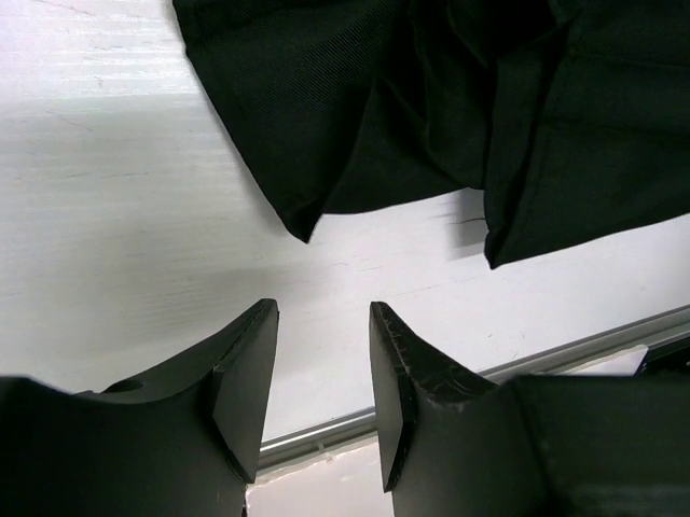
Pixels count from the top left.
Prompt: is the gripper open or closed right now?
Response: open, with nothing between the fingers

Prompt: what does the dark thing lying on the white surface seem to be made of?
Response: it looks like woven fabric.

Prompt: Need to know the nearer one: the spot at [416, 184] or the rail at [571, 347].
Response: the spot at [416, 184]

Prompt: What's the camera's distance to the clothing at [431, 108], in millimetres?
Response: about 176 mm

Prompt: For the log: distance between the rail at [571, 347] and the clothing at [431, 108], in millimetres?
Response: about 288 mm

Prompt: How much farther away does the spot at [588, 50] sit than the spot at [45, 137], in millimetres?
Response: about 50 mm

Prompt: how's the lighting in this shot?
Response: bright on the white surface, with soft shadows

